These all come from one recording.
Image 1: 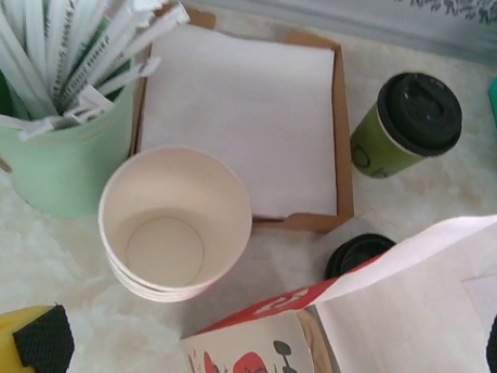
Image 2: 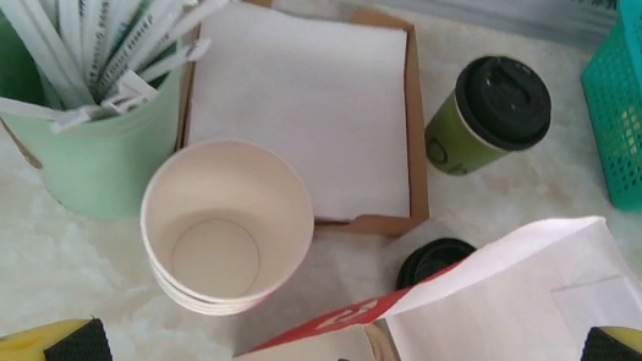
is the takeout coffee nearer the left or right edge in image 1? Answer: right
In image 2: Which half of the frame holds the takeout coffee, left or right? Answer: right
